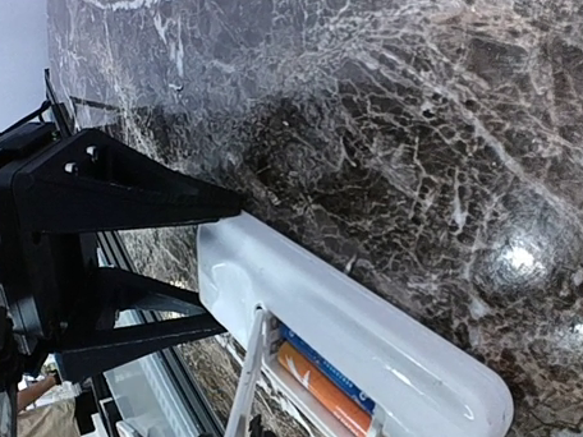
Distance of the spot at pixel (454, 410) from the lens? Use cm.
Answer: 8.4 cm
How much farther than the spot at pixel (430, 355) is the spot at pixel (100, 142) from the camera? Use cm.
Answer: 7.6 cm
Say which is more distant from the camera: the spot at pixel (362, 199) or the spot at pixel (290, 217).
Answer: The spot at pixel (290, 217)
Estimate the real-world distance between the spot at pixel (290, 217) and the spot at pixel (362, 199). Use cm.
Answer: 3.5 cm
